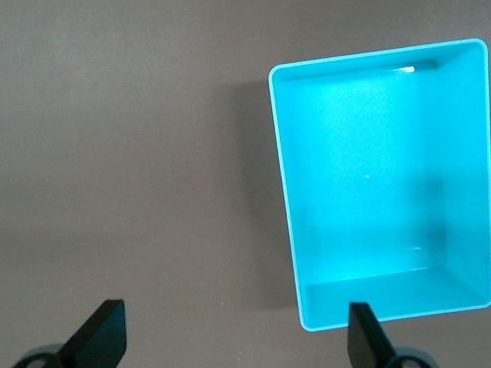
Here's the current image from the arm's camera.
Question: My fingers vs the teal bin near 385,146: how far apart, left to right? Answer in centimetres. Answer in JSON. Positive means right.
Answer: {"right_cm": 17.7}

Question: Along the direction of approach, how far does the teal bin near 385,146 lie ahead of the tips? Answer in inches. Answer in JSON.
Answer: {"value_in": 14.3}

